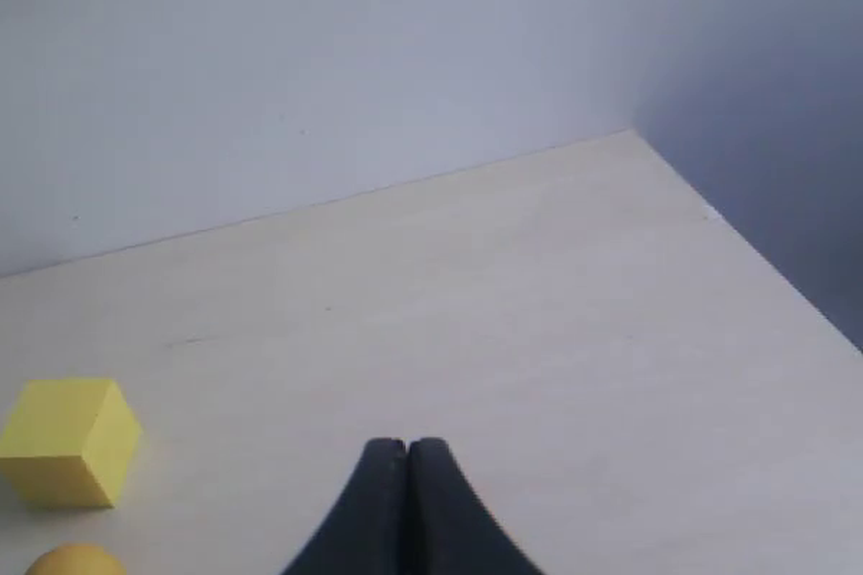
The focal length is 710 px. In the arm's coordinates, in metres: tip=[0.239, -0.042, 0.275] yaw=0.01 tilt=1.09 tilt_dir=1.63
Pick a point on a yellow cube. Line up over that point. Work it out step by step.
Yellow cube: at (65, 444)
Spot straight below the gripper: below the picture
Gap right in the picture ≈ -0.222 m
Gap up in the picture ≈ 0.166 m
Picture right, in the arm's axes = (cos(yaw), sin(yaw)) = (cos(0.01), sin(0.01)) = (1.000, 0.010)
Picture up, in the arm's axes = (-sin(yaw), cos(yaw)) = (-0.010, 1.000)
Move = gap right × picture right + gap up × picture up = -0.222 × (1.000, 0.010) + 0.166 × (-0.010, 1.000) = (-0.224, 0.164) m
Goal = tip + move = (0.239, -0.042) + (-0.224, 0.164) = (0.015, 0.122) m
Distance to move = √((-0.224)² + 0.164²) = 0.278 m
Lined up before the move (within 0.02 m)? 0.278 ≥ 0.02, so no
